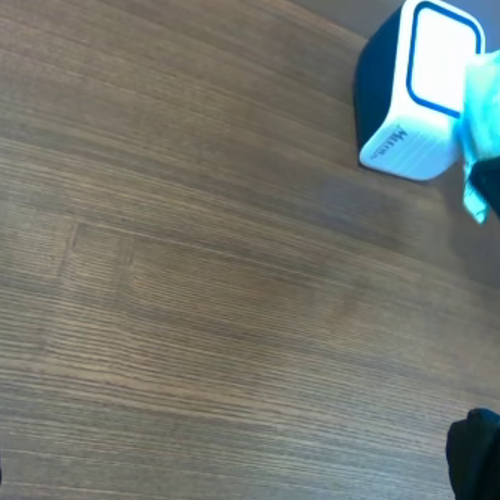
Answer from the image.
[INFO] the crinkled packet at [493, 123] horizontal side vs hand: right
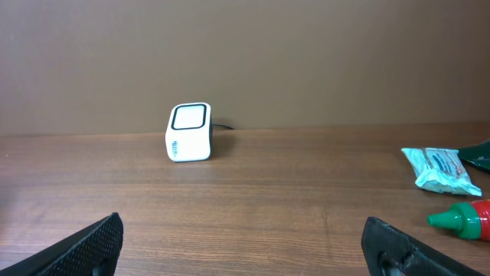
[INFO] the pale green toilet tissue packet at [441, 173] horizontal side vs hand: right
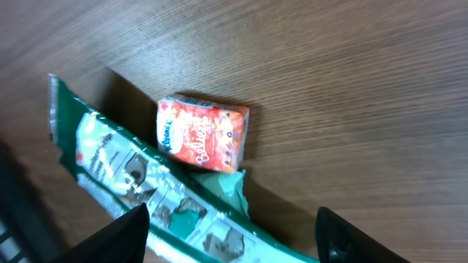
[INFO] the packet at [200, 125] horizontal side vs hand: left
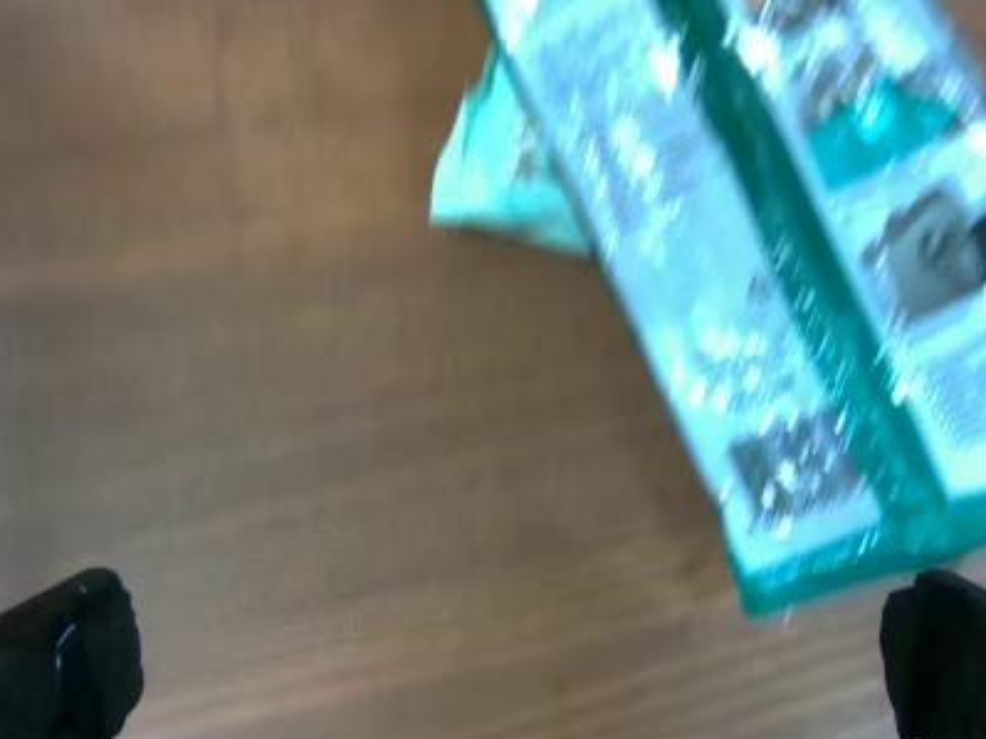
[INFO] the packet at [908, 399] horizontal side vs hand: right
